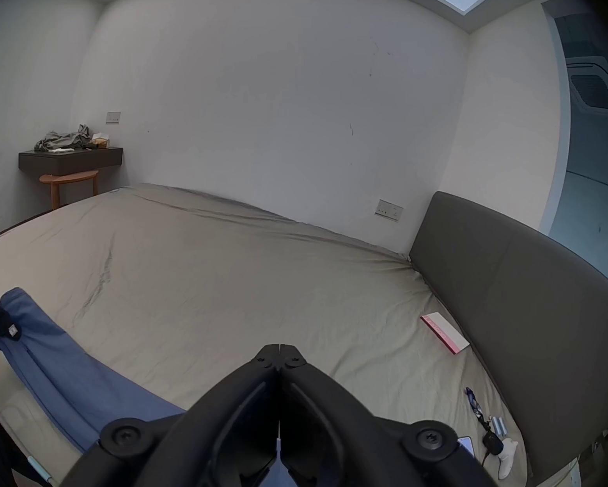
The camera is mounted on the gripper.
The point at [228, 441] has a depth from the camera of 4.6 cm.
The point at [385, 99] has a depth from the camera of 113.3 cm.
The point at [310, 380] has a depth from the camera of 7.3 cm.
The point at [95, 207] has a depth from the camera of 77.1 cm.
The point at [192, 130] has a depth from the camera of 122.3 cm.
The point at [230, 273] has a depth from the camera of 68.9 cm.
